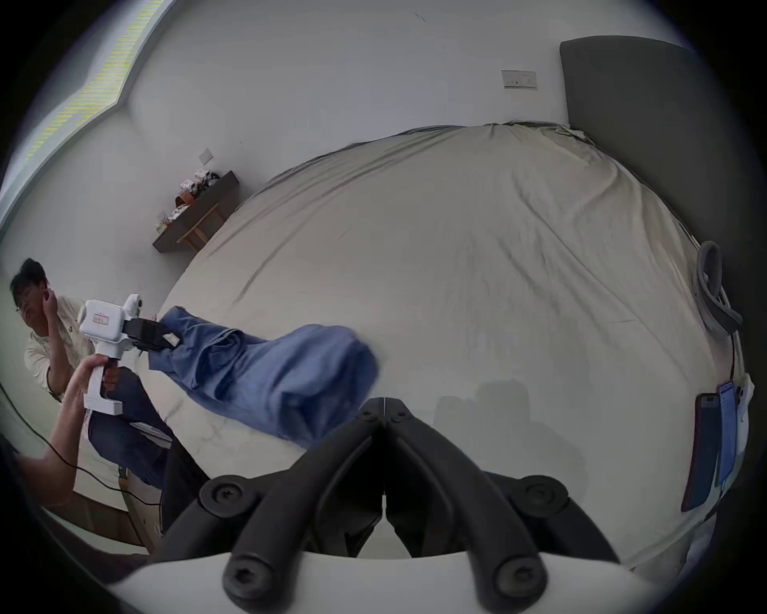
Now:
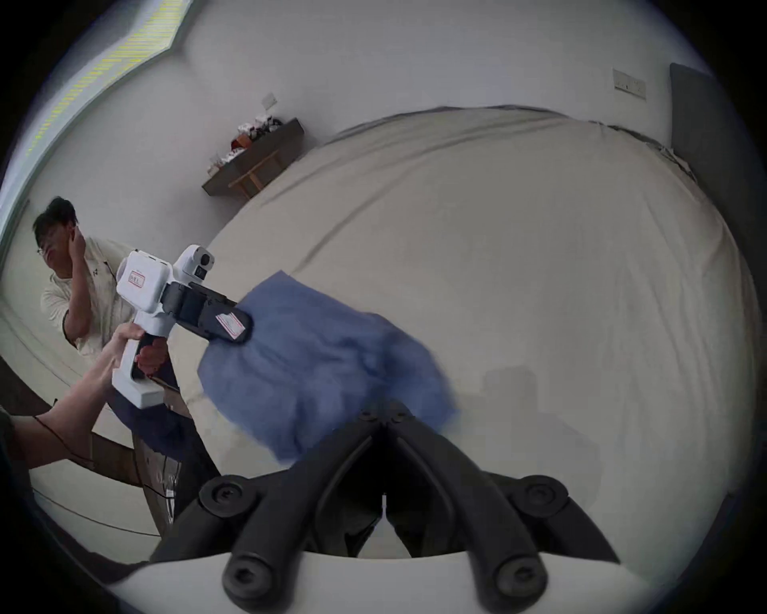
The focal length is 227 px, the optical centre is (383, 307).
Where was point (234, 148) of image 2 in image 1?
[178, 205]
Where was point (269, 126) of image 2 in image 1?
[207, 181]
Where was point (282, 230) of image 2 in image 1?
[225, 274]
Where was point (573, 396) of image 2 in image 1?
[417, 335]
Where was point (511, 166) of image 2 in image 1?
[392, 187]
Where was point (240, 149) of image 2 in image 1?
[184, 205]
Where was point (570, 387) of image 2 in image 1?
[414, 329]
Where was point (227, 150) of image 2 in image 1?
[172, 207]
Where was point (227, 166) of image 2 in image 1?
[174, 223]
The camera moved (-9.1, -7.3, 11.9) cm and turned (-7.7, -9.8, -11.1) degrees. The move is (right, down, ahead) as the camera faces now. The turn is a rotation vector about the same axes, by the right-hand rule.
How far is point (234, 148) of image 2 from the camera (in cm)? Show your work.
Match in image 1: (178, 205)
Lens distortion: too large to triangulate
Estimated depth ≈ 113.7 cm
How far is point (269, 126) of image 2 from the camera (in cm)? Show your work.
Match in image 1: (207, 181)
Lens distortion: too large to triangulate
Estimated depth ≈ 118.0 cm
